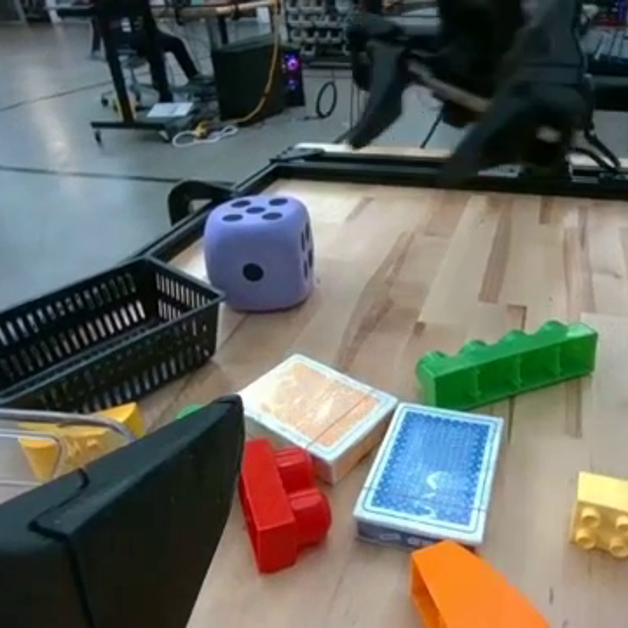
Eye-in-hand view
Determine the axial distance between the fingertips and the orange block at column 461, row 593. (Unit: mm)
82

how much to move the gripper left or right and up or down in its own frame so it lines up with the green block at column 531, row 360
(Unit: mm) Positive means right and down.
77, 99

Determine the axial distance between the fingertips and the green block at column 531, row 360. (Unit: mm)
250

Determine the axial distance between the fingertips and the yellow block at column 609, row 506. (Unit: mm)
124

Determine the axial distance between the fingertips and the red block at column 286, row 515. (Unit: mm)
124

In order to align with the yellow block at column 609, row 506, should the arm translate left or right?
right

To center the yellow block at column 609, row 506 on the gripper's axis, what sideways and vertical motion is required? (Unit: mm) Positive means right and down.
89, 119

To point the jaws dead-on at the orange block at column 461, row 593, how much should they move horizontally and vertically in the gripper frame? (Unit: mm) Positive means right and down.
15, 128

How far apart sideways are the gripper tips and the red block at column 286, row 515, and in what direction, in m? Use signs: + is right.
-0.064

